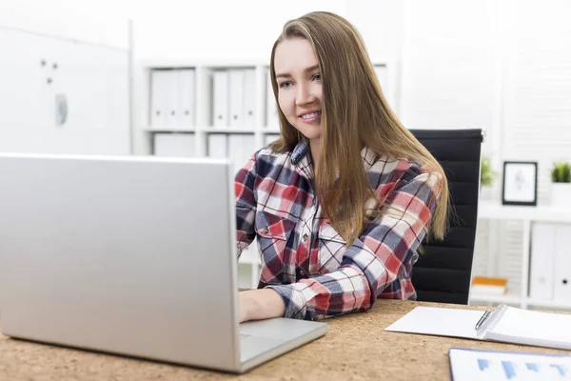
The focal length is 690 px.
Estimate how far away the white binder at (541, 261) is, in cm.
302.7
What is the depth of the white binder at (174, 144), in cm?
365.2
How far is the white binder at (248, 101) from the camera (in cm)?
348.0
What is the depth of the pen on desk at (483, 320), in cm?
110.0
